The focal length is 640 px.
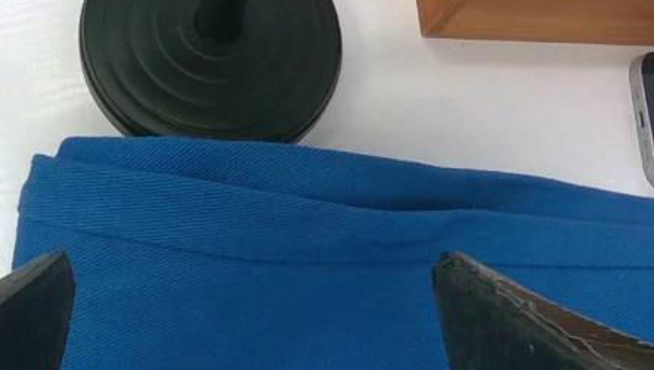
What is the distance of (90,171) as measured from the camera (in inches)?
8.21

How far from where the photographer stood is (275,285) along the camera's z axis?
8.59 inches

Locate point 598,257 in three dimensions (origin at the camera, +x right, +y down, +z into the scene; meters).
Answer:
(0.108, 0.029, 0.267)

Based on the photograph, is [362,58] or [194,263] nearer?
[194,263]

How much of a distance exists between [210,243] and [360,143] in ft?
0.327

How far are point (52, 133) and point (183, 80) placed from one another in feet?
0.189

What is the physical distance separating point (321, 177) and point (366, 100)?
3.03 inches

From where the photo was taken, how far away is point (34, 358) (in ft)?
0.388

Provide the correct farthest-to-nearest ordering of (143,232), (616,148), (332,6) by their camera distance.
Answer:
1. (616,148)
2. (332,6)
3. (143,232)

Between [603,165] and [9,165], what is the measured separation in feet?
0.877

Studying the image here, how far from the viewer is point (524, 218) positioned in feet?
0.878

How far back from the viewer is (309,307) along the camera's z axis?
0.225m

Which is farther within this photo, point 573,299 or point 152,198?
point 573,299

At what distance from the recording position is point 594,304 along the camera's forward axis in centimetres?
25.9

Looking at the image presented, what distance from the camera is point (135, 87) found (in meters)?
0.251

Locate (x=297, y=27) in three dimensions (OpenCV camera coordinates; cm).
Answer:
(-1.3, -6.8, 27.8)

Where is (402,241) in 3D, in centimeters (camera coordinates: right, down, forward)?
(2.7, 2.1, 23.7)

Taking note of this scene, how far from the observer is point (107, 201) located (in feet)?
0.682

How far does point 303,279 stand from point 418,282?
1.87 inches

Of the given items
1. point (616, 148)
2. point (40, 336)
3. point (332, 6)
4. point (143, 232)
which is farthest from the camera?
point (616, 148)

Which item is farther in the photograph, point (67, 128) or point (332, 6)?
point (332, 6)

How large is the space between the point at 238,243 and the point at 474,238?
97 mm

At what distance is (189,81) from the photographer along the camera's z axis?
25.7 cm
